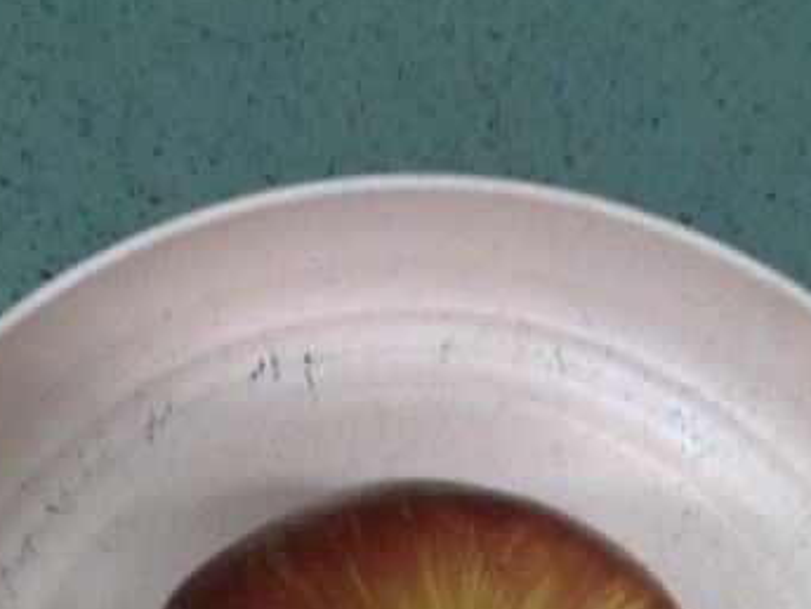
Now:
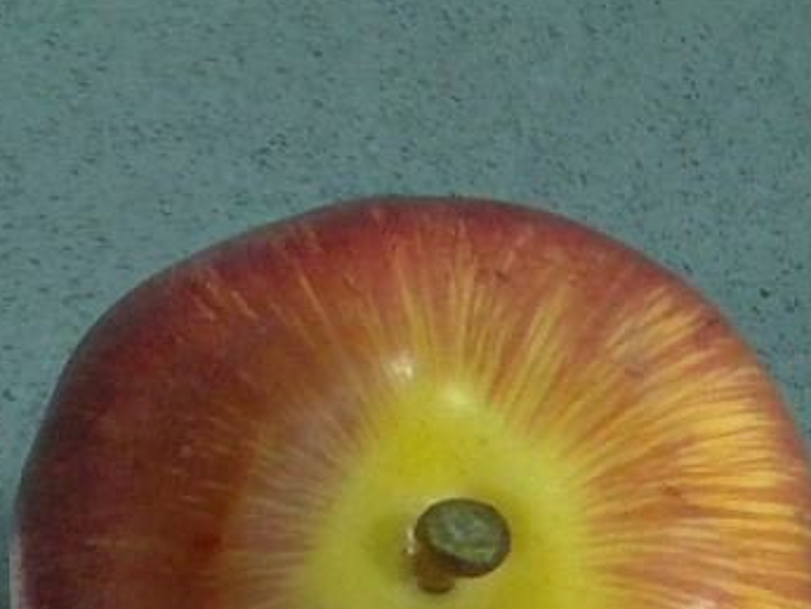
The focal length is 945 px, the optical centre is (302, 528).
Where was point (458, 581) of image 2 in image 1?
moved
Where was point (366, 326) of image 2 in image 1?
moved
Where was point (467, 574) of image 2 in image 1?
moved
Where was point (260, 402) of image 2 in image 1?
moved
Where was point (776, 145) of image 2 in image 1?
out of view
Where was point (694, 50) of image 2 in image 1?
out of view
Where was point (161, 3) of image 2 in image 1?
out of view
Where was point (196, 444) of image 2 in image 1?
moved
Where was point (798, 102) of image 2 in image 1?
out of view
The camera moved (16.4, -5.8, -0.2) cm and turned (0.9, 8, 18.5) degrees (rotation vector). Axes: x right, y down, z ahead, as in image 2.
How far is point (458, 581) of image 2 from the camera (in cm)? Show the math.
Same point in image 1: it moved, so can't triangulate
Estimated depth ≈ 7.3 cm
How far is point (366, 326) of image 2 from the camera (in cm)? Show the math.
Same point in image 1: it moved, so can't triangulate
Estimated depth ≈ 7.8 cm
